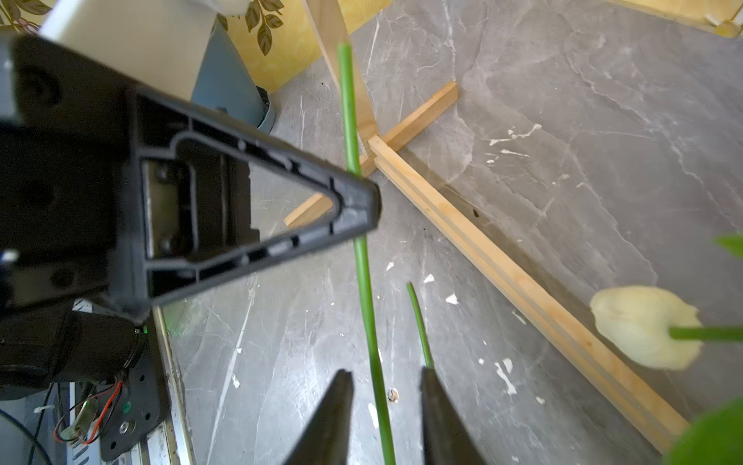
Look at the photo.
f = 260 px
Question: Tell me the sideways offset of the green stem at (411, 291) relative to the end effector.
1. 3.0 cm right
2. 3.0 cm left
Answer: 1

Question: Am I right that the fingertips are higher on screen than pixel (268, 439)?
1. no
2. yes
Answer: 2

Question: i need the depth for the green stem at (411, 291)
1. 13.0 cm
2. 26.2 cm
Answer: 2

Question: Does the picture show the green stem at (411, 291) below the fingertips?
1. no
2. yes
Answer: 1

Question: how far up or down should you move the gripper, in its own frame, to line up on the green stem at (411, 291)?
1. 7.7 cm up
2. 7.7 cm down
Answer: 2

